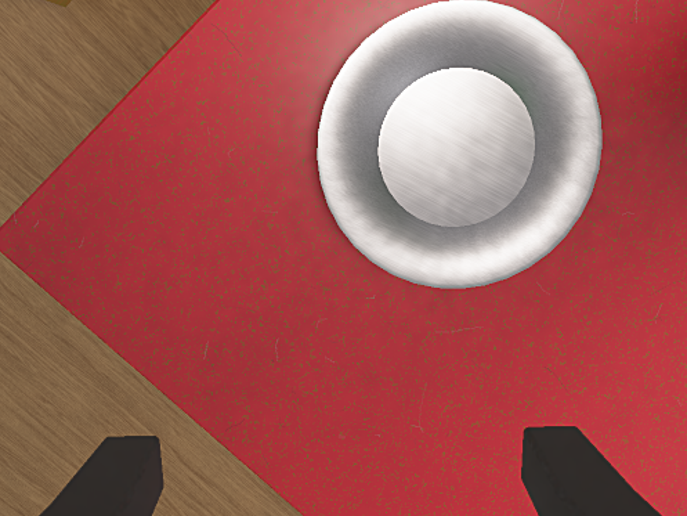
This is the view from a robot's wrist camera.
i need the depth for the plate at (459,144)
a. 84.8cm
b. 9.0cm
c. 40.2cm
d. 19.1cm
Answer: c
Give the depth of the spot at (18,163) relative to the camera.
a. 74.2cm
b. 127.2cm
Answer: b
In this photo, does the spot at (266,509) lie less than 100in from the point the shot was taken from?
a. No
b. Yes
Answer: b
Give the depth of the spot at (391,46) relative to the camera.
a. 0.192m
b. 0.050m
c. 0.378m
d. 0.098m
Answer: c
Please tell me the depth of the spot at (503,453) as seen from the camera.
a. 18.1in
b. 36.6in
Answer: a
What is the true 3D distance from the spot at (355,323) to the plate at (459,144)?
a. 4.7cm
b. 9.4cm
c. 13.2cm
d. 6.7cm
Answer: c
